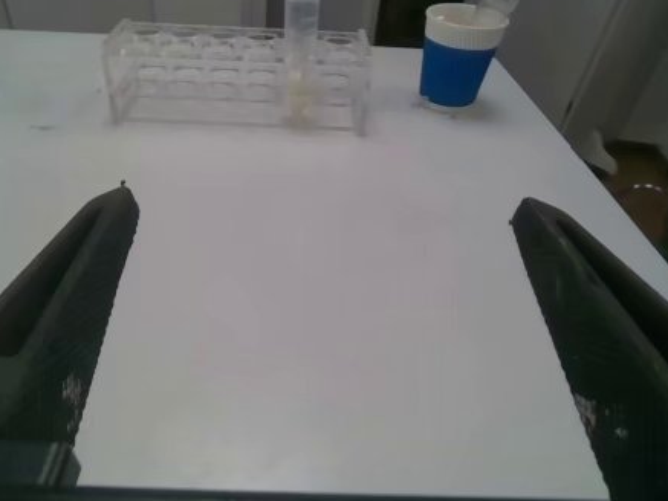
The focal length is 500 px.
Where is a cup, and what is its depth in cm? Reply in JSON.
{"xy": [462, 40], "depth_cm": 45.8}
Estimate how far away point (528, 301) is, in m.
0.31
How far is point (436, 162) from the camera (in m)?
0.43
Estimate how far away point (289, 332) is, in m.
0.28
